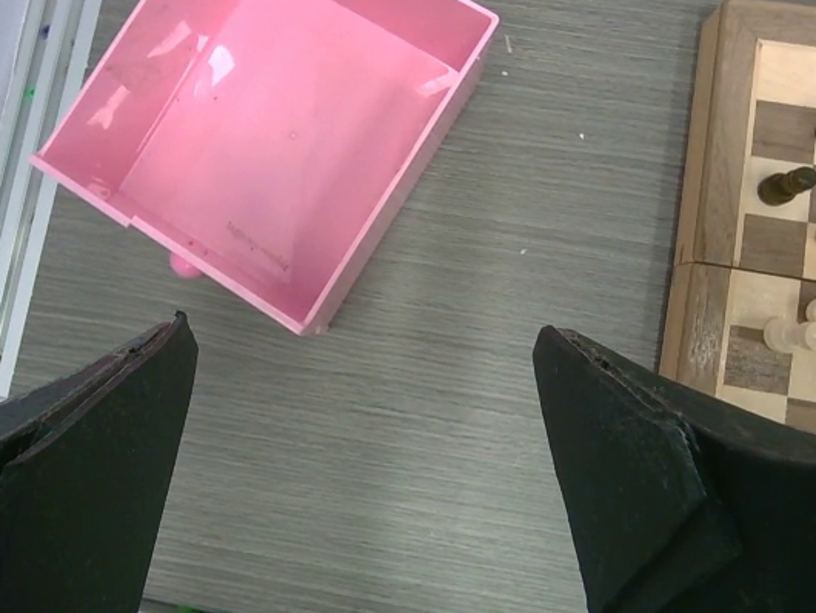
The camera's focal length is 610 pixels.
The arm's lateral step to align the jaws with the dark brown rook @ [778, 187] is 0.196 m right.
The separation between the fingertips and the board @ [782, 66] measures 0.286 m.
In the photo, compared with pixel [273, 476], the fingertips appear higher.
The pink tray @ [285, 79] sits 0.234 m from the gripper's fingertips.
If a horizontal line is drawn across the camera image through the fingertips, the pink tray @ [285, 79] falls above it.
